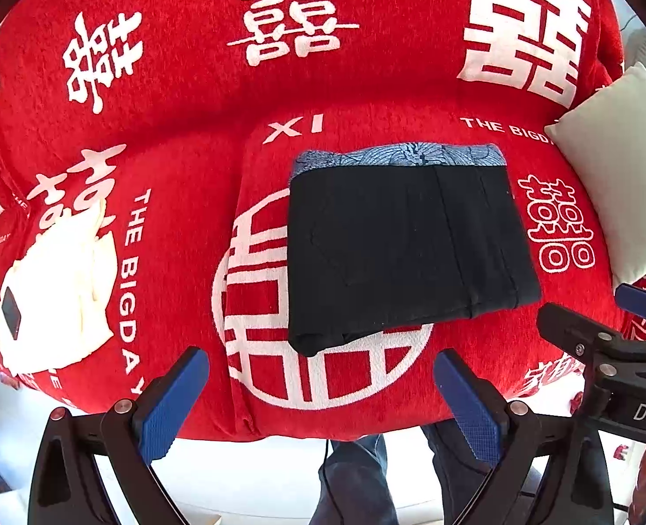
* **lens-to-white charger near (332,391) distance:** White charger not found
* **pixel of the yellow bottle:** Not in view
